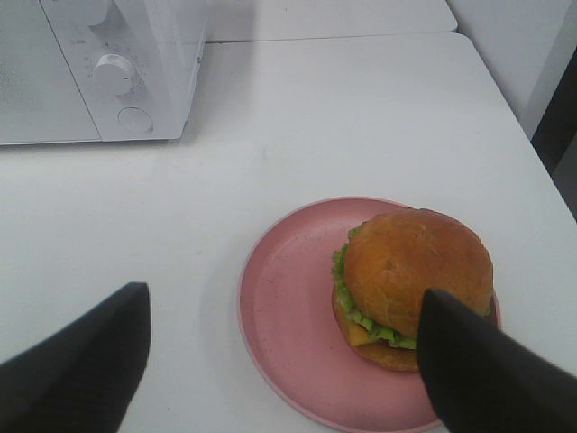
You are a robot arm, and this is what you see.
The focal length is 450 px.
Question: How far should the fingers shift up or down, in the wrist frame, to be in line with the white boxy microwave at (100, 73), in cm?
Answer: up by 2.9 centimeters

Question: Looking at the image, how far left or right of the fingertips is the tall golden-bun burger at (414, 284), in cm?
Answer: right by 8.3 centimeters

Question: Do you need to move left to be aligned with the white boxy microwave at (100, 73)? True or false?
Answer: true

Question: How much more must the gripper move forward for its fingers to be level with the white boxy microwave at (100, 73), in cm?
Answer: 36.1 centimeters

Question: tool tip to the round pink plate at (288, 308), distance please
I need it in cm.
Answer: 26.0 centimeters

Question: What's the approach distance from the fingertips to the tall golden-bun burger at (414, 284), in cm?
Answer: 14.6 centimeters

